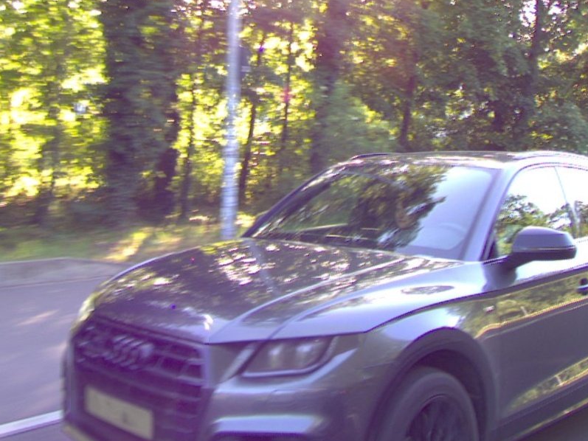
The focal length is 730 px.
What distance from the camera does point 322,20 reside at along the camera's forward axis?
1538cm

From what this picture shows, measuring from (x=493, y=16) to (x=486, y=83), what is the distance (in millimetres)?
2153

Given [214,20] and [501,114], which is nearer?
[214,20]

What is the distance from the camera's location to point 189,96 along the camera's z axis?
778 inches

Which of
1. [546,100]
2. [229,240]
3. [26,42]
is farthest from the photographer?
[546,100]

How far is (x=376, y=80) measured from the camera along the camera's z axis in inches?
831

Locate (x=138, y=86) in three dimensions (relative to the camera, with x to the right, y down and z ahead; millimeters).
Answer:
(-2862, -2358, 13120)

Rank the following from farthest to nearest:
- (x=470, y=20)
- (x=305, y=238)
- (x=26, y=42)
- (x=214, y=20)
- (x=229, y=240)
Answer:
(x=470, y=20), (x=26, y=42), (x=214, y=20), (x=229, y=240), (x=305, y=238)

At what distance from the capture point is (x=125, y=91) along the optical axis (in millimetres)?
13209

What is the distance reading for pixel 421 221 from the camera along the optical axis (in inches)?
202

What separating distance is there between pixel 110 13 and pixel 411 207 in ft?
33.2

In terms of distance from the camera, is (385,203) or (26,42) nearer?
(385,203)

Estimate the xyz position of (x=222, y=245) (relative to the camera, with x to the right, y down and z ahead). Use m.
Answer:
(-0.41, 0.14, 4.08)

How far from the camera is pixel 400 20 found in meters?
21.0

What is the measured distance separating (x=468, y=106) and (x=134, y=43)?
1597 cm

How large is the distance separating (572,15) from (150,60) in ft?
67.8

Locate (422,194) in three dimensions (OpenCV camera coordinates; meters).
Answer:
(0.85, -0.18, 5.07)

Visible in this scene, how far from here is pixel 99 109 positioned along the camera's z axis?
1393cm

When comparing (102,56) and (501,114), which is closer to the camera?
(102,56)

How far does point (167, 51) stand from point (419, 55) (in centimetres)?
1302

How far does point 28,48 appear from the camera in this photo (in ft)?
55.9

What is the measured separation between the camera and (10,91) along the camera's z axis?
1828 cm

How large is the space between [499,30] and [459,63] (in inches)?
57.1
